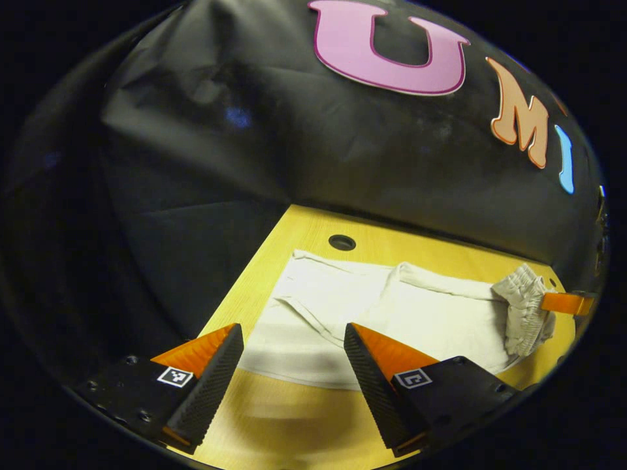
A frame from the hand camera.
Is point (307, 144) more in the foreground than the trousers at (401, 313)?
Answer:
No.
